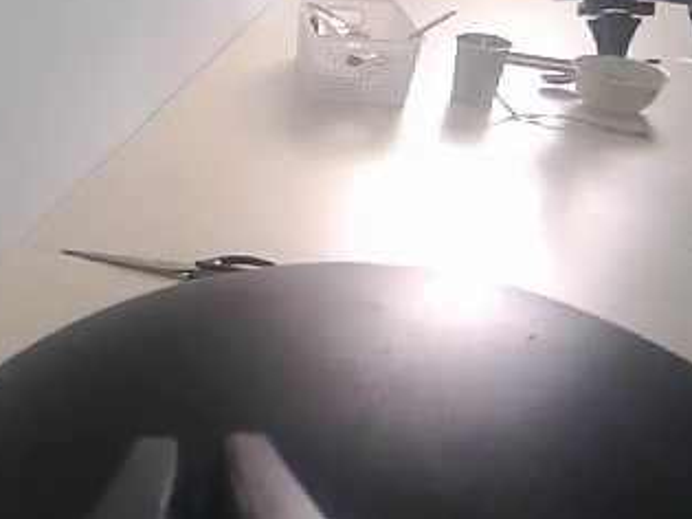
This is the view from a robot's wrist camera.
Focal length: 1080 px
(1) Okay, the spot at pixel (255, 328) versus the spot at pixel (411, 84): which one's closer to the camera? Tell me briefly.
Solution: The spot at pixel (255, 328) sits closer.
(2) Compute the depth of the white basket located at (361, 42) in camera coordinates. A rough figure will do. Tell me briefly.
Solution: It's roughly 1.2 metres from the lens.
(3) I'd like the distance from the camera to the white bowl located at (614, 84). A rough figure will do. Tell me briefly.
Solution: It's 1.3 metres away.
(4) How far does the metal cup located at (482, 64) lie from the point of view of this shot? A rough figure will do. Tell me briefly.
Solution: Estimated at 1.3 metres.
